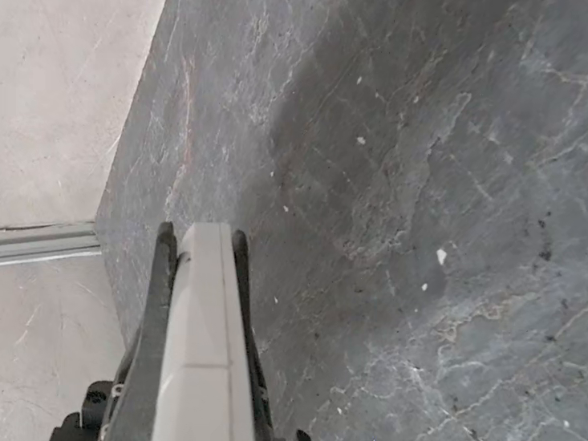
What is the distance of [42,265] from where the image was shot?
72.3cm

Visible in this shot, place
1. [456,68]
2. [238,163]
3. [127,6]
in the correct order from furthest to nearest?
[127,6]
[238,163]
[456,68]

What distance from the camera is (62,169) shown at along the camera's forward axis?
0.632m

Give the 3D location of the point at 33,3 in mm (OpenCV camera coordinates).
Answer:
(-220, -170, 440)

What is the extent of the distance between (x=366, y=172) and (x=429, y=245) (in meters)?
0.050

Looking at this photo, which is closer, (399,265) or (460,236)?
(460,236)

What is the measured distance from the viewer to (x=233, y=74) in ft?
1.240

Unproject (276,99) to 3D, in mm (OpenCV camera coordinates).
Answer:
(-15, -68, 342)

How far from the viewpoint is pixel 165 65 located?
18.39 inches

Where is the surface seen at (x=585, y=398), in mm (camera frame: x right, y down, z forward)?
(99, 60, 205)

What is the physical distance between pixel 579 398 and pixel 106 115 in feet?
1.692

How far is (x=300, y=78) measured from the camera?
32.1 centimetres

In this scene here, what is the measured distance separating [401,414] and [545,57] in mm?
158

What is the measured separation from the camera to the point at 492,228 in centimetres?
23.1

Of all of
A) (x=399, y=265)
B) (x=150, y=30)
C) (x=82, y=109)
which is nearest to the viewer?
(x=399, y=265)

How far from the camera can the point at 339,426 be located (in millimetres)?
312

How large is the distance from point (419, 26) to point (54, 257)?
63.7 cm

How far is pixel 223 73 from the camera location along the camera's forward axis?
0.391 m

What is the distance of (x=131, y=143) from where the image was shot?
55.5cm

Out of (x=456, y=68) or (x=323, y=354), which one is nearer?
(x=456, y=68)

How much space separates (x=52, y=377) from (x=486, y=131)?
62.0cm

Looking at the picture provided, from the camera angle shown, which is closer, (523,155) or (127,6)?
(523,155)

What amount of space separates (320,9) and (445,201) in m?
0.123
